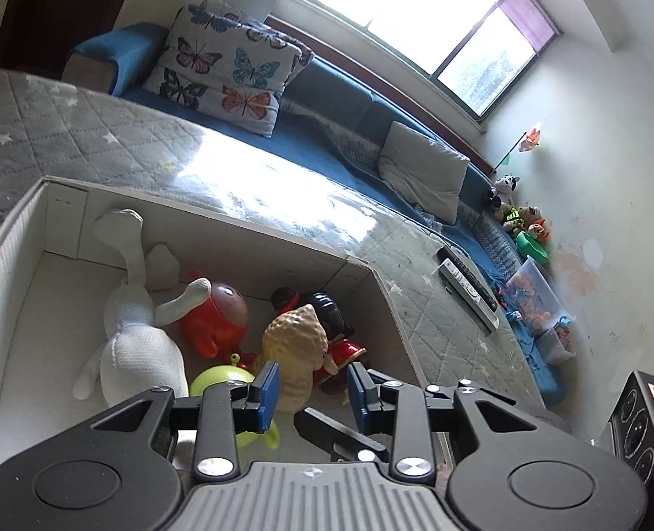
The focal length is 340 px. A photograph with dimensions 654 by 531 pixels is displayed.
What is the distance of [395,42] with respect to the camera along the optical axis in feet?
7.135

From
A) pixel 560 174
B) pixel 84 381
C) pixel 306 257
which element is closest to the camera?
pixel 84 381

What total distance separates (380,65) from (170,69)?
159.0 centimetres

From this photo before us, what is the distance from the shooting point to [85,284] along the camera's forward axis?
199 mm

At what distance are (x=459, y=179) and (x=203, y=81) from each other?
1.519 metres

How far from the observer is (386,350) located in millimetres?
266

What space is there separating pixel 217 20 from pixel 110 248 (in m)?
1.410

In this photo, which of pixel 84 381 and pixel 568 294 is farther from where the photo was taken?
pixel 568 294

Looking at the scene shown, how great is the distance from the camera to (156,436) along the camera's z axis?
0.217 feet

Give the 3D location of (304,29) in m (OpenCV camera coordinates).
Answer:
(-0.137, -1.587, 1.877)

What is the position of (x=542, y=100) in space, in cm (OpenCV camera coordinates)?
(175.2, -136.4, 211.9)

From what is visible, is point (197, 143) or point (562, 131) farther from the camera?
point (562, 131)

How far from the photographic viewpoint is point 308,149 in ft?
5.003

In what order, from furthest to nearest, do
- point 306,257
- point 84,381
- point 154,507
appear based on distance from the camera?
point 306,257 → point 84,381 → point 154,507

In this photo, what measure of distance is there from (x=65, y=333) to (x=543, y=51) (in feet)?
11.496

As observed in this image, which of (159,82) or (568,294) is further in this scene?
(568,294)

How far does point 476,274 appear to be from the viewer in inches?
27.28

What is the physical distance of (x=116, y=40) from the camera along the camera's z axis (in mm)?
820

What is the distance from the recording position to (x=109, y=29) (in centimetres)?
117.6

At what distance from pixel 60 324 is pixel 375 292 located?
9.80 inches

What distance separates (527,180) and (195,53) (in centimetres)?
227.5

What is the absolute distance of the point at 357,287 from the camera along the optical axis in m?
0.311

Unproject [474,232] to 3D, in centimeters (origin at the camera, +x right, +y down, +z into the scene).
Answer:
(103.1, -24.0, 222.3)
